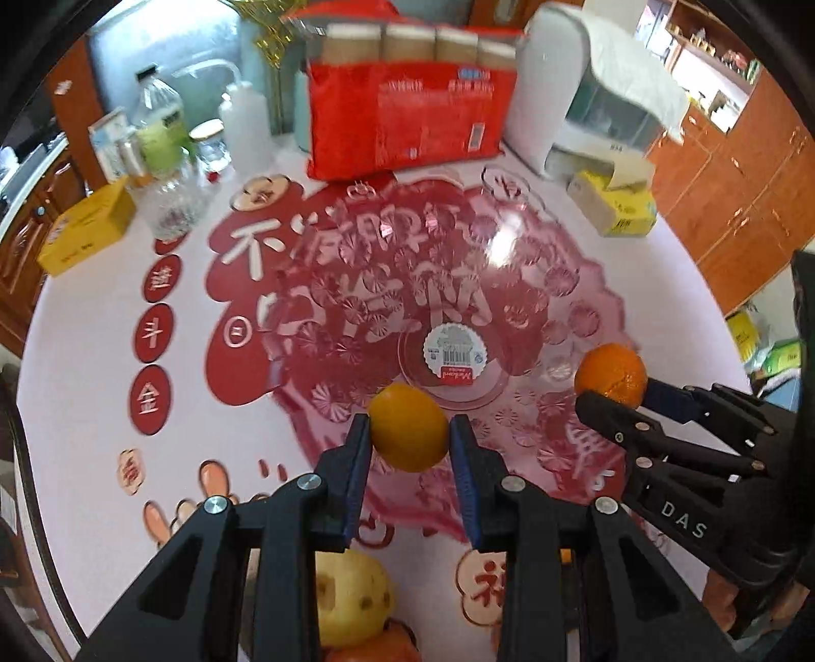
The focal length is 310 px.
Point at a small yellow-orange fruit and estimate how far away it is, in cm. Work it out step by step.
Position in the image: (409, 427)
Edge pixels: (375, 395), (439, 462)
Span in pixels = √((439 − 375)² + (462 − 395)²) = 93 px
Actual span ≈ 3.6 cm
Distance = focal length × actual span ÷ span in pixels = 310 × 3.6 ÷ 93 = 12.0 cm
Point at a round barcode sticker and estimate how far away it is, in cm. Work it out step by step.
Position in the image: (453, 351)
Edge pixels: (430, 332), (480, 375)
Span in pixels = √((480 − 430)² + (375 − 332)²) = 66 px
Actual span ≈ 5.4 cm
Distance = focal length × actual span ÷ span in pixels = 310 × 5.4 ÷ 66 = 25.4 cm
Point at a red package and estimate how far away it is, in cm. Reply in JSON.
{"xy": [407, 117], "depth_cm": 28.6}
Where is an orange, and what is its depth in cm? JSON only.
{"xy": [610, 375], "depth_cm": 13.9}
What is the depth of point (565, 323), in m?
0.251
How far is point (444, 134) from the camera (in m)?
0.329
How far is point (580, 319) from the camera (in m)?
0.242
